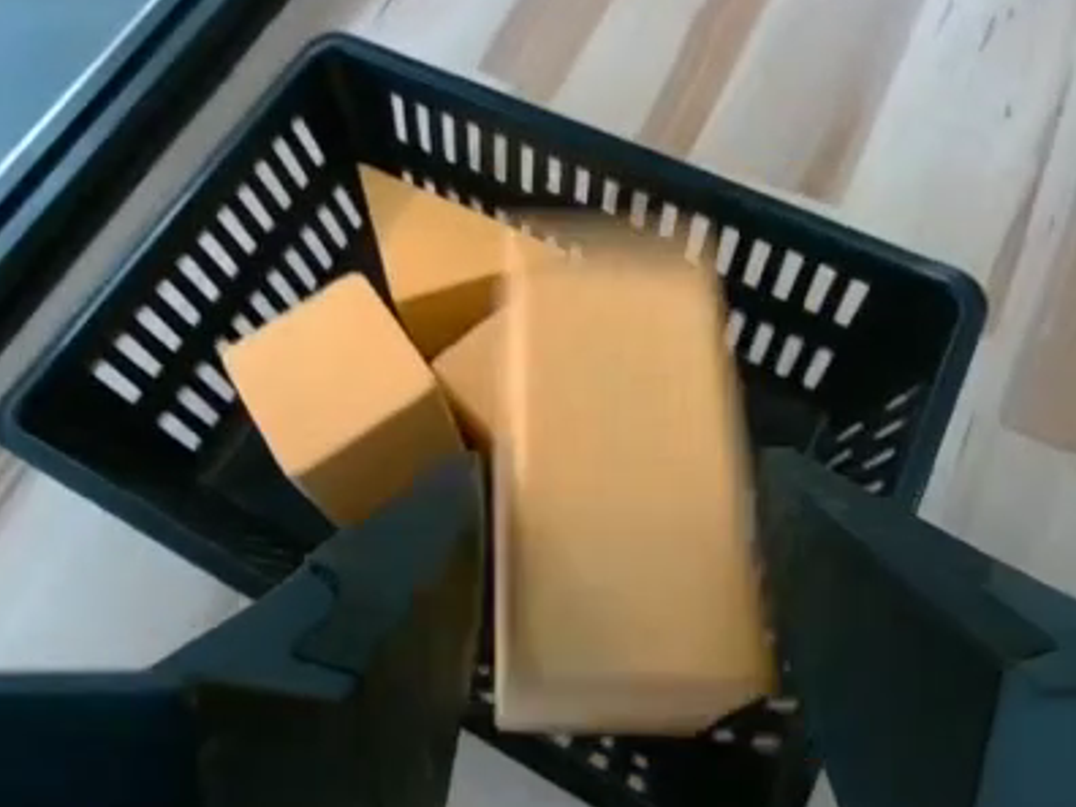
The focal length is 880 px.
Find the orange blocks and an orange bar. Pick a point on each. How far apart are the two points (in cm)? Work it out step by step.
Orange blocks: at (335, 379), depth ≈ 15.3 cm
Orange bar: at (610, 498), depth ≈ 10.8 cm
Difference across the image ≈ 4.6 cm
Depth difference = 15.3 - 10.8 = 4.5 cm
Distance = √(difference across the image² + depth difference²) = √(4.6² + 4.5²) = 6.4 cm
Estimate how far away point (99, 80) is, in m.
0.256
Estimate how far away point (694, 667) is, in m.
0.098
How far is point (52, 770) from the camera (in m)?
0.036
